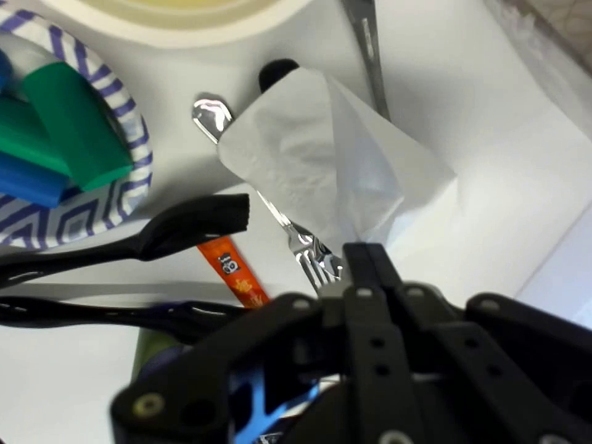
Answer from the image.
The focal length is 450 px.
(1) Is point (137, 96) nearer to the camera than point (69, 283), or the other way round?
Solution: point (137, 96)
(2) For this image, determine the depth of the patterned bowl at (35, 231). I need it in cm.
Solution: roughly 27.6 centimetres
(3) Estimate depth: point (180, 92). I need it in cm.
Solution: roughly 25.5 centimetres
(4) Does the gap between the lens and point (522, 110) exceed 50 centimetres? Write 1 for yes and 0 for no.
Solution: 0
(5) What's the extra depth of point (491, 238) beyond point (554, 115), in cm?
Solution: roughly 7.9 centimetres
